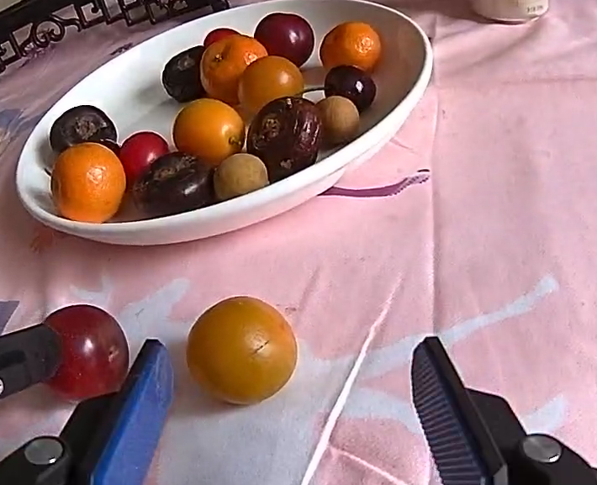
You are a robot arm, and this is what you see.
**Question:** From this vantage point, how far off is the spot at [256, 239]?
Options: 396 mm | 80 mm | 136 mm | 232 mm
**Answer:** 232 mm

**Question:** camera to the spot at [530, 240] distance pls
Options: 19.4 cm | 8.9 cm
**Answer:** 19.4 cm

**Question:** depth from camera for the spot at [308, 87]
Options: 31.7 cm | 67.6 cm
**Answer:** 31.7 cm

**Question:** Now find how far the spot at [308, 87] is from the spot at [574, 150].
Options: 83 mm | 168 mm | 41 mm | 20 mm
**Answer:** 168 mm

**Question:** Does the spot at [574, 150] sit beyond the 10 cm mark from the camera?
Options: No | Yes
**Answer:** Yes

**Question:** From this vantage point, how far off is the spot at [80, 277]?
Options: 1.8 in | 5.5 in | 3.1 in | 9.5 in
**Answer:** 9.5 in

